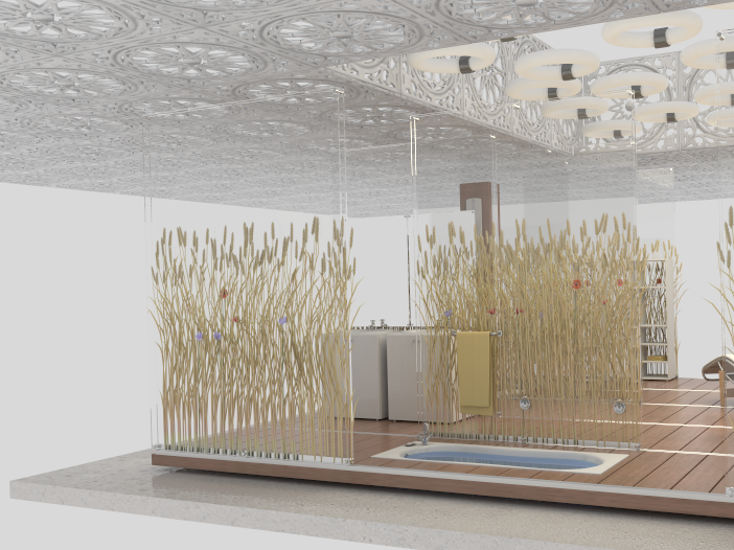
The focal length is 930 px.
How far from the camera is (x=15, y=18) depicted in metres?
5.39

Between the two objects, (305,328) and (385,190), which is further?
(385,190)

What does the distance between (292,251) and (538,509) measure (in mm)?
2458

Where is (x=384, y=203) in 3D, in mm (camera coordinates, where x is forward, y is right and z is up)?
(9097, 171, 700)

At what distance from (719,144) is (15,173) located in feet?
31.3

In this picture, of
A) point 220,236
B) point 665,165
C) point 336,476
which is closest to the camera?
point 336,476

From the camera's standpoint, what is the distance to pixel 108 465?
7.60 meters

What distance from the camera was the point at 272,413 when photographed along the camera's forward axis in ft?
22.0

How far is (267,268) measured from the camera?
671cm

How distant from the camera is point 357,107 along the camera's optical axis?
8097mm

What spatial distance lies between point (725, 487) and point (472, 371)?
2.30 metres

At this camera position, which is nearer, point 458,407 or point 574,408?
point 574,408

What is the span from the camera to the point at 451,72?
7.75 metres

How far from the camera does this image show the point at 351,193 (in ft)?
30.5

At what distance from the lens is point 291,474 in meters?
6.64

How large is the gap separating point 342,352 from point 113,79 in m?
2.64

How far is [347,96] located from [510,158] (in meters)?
1.49

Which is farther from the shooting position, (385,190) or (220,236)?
(385,190)

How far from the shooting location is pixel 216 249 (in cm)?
695

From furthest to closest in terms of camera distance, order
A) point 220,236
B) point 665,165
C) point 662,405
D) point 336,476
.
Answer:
1. point 665,165
2. point 662,405
3. point 220,236
4. point 336,476

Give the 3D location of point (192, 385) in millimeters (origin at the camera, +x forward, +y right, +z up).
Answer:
(7072, -1315, -836)

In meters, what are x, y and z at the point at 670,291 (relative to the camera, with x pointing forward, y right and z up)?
(11.15, 3.71, -0.20)

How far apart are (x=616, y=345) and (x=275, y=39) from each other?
3.20m
